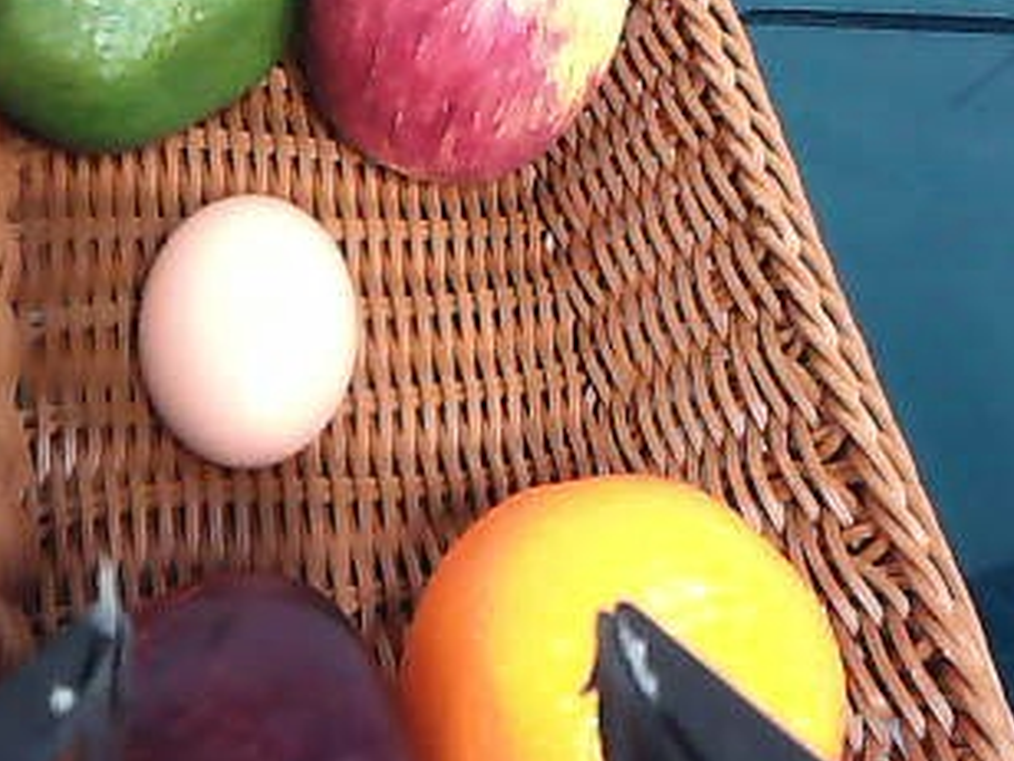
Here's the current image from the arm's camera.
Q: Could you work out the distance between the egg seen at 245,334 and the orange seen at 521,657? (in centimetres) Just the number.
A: 8
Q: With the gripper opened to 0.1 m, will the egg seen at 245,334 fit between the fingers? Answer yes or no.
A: Yes.
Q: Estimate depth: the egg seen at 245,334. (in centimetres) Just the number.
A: 29
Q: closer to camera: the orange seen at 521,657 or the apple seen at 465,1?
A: orange
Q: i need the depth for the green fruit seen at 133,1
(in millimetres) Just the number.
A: 302
